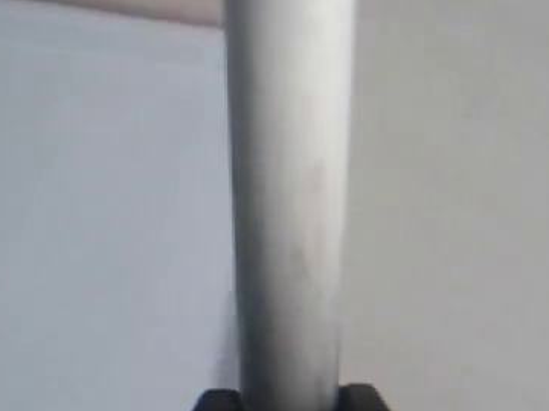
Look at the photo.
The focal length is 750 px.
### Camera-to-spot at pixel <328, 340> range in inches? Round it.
4

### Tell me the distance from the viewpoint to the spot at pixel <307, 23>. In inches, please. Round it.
3

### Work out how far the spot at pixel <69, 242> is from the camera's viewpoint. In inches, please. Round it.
12

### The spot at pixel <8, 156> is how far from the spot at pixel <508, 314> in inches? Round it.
9

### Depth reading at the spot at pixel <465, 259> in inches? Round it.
12

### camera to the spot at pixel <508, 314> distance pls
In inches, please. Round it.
12

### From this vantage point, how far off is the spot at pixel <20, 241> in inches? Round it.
12

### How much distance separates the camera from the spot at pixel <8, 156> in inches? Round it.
12

